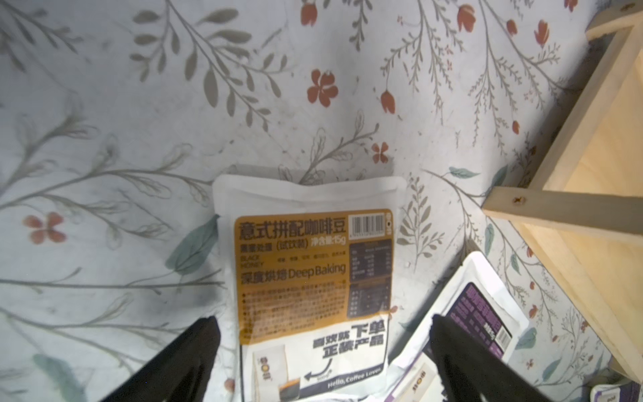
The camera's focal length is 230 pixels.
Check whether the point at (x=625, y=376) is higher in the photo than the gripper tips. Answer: no
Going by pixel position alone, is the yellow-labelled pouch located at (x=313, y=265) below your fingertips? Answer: no
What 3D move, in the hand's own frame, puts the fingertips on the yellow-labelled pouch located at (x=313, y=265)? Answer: left by 0 cm, then up by 1 cm, then forward by 2 cm
